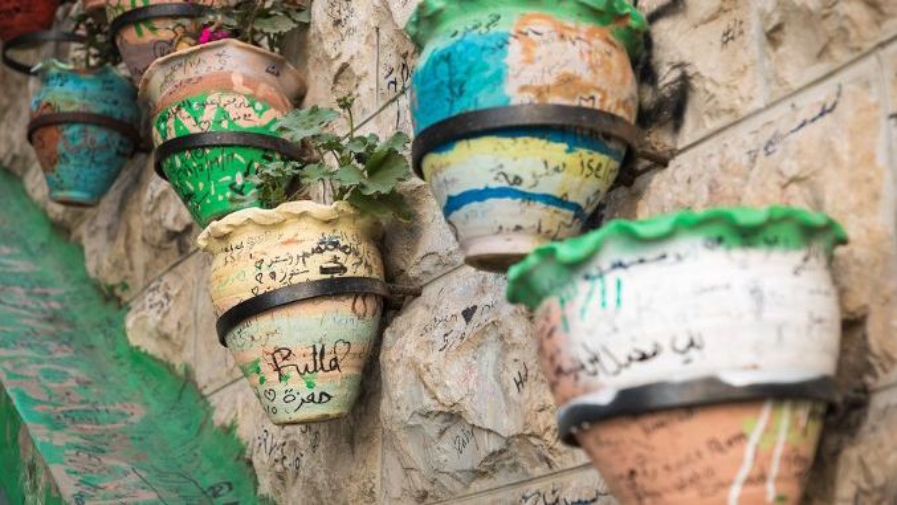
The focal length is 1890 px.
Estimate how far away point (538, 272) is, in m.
1.444
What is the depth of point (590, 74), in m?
1.621
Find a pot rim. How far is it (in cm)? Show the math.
Position in the image: (655, 232)
Edges: (509, 269), (832, 219)
Span in the image = √((832 − 509)² + (269 − 219)²) = 327 px
True span ≈ 24.4 cm
Distance = focal length × true span / span in the image = 1890 × 24.4 / 327 = 141.0 cm
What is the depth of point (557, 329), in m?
1.437
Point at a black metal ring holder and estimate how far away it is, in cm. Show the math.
Position in the image: (685, 399)
Edges: (558, 415), (834, 381)
Span in the image = √((834 − 558)² + (415 − 381)²) = 278 px
True span ≈ 20.2 cm
Distance = focal length × true span / span in the image = 1890 × 20.2 / 278 = 137.3 cm
